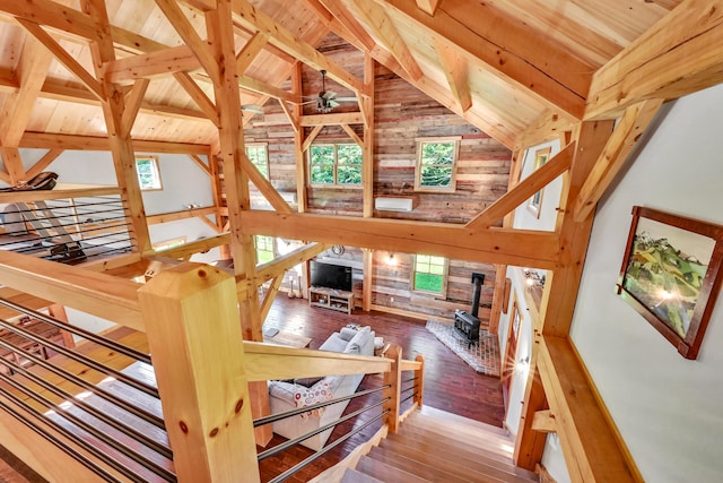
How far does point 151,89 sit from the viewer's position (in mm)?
5469

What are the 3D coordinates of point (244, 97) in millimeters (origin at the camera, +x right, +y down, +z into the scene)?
(-2771, -3401, 7004)

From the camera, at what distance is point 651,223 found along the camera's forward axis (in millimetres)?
1159

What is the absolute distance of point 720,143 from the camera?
908 millimetres

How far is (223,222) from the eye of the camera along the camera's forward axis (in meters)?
9.02

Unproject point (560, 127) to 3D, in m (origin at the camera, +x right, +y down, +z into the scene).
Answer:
(1.61, -0.92, 2.38)

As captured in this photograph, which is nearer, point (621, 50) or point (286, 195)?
point (621, 50)

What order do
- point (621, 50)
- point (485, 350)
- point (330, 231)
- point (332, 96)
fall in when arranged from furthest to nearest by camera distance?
point (485, 350), point (332, 96), point (330, 231), point (621, 50)

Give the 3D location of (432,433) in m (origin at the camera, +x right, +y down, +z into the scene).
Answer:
(0.74, 2.01, 3.10)

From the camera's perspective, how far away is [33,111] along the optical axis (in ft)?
15.6

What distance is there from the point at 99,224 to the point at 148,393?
24.4 feet

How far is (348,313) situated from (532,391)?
17.3 ft

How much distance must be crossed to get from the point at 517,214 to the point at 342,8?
165 inches

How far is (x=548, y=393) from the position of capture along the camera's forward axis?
72.6 inches

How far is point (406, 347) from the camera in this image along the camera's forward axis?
19.6 ft

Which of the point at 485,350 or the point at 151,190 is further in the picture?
the point at 151,190

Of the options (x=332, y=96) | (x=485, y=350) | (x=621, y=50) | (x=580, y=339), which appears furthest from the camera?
(x=485, y=350)

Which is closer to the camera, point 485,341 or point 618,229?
point 618,229

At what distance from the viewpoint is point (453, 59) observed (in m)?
2.58

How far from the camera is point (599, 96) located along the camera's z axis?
1.40 metres

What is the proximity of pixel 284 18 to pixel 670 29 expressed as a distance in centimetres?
603

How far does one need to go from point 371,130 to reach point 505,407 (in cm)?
560

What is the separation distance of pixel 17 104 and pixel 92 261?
3.37 m
